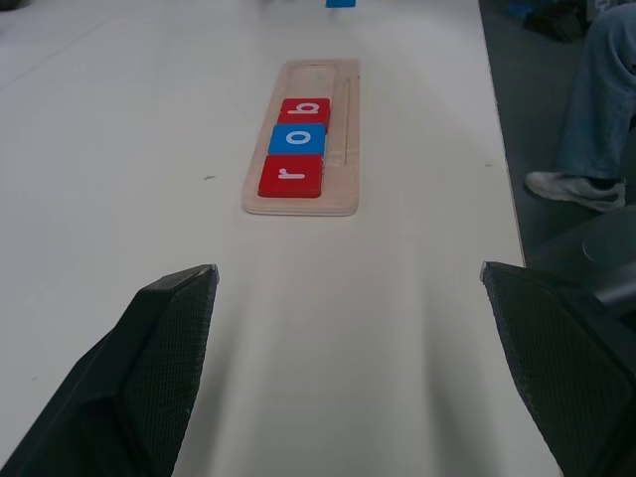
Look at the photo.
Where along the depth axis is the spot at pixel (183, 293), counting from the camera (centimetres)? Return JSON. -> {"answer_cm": 8.2}
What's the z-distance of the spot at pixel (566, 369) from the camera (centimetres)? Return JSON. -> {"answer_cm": 6.9}
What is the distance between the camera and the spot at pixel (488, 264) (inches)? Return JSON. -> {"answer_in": 4.0}
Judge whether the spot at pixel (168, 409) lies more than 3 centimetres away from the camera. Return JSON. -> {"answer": true}
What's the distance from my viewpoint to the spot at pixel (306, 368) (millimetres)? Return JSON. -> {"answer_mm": 138}
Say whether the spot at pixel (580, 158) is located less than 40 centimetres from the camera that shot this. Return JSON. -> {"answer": false}
